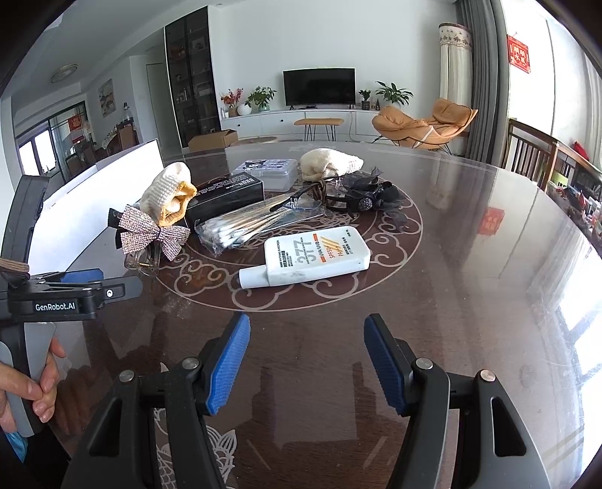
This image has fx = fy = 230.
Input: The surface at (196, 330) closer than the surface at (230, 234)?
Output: Yes.
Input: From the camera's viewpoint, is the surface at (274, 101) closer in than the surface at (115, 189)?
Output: No.
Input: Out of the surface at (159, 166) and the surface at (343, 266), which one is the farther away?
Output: When the surface at (159, 166) and the surface at (343, 266) are compared by camera distance, the farther is the surface at (159, 166).
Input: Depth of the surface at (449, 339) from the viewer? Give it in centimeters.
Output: The distance between the lens and the surface at (449, 339) is 13.2 cm.
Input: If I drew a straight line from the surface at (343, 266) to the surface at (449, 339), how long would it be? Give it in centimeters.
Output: The distance from the surface at (343, 266) to the surface at (449, 339) is 9.6 cm.
